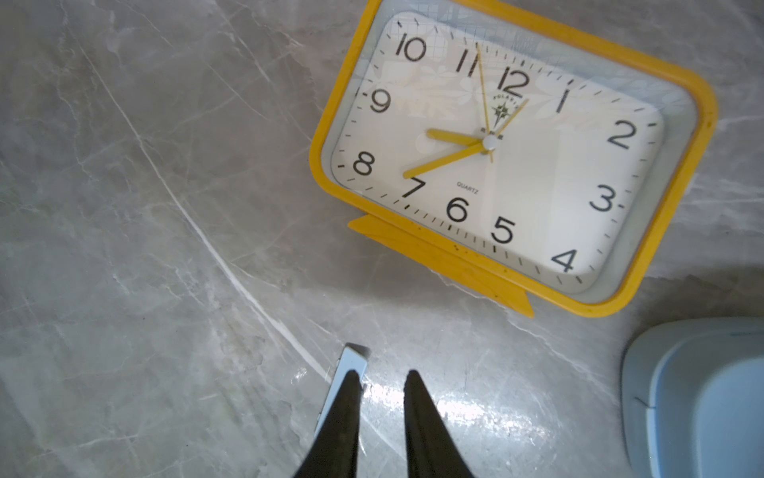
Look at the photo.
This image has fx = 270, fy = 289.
fingers to the pale blue cover seen at 351,357 forward along the tool axis - 51 mm
fingertip-to-pale blue cover seen at 351,357 lateral offset - left 17 mm
